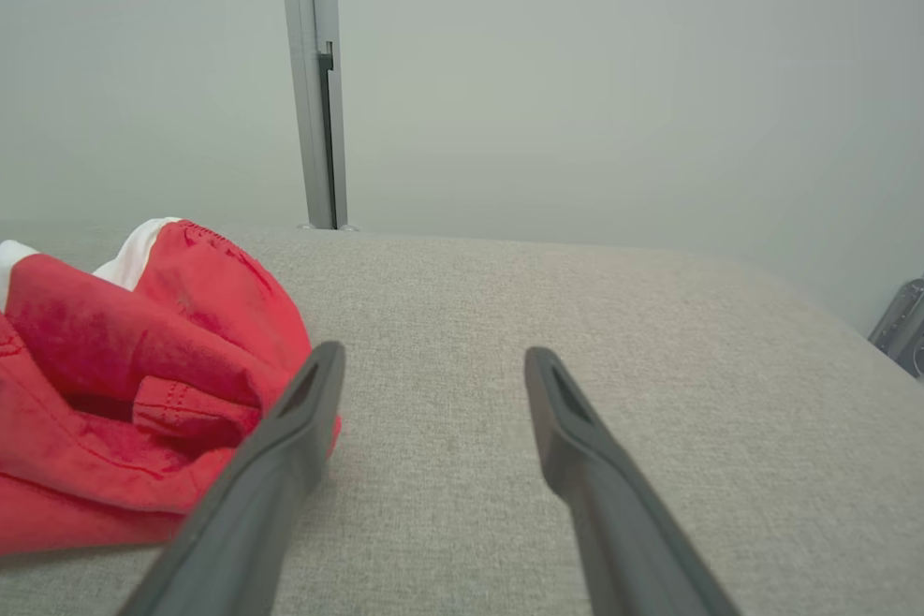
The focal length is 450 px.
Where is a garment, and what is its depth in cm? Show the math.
Position in the image: (48, 424)
Edges: (59, 260), (84, 545)
Size in pixels = sqrt((84 - 59)^2 + (545 - 260)^2) = 286 px
Real size: about 10.4 cm
Depth = focal length * real size / size in pixels = 450 * 10.4 / 286 = 16.4 cm
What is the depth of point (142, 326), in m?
0.164
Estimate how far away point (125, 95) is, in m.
0.635
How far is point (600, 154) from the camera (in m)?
0.677
